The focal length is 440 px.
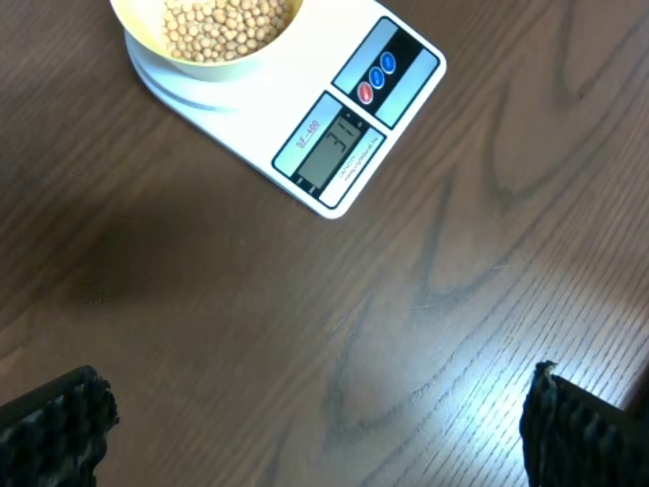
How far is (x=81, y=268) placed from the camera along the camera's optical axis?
1.021ft

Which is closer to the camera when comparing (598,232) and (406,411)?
(406,411)

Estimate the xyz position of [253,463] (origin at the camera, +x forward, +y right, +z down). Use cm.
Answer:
(30.0, -4.9, 15.1)

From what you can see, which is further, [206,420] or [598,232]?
[598,232]

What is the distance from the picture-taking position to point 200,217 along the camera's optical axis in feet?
1.048

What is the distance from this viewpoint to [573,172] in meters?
0.336

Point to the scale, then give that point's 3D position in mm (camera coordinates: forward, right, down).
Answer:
(406, 61), at (322, 60, -133)

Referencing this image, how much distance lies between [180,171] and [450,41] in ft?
0.762

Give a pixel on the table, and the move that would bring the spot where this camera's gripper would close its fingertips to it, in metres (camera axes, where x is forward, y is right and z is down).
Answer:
(156, 298), offset (0.216, -0.118, 0.005)

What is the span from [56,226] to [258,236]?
147mm

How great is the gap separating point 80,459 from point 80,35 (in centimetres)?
34.6

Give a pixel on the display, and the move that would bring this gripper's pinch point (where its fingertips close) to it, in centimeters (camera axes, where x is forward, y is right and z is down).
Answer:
(331,146), offset (21.6, 0.7, -10.2)

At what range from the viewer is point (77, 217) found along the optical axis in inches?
12.43

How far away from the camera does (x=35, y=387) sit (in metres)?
0.300

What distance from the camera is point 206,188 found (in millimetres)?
322

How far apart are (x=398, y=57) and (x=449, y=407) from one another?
10.04 inches

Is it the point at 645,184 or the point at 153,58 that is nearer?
the point at 153,58

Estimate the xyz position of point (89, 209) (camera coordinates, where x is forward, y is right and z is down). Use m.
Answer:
(0.317, -0.171, -0.025)

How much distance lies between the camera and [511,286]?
0.323m

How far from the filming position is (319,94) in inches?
12.28
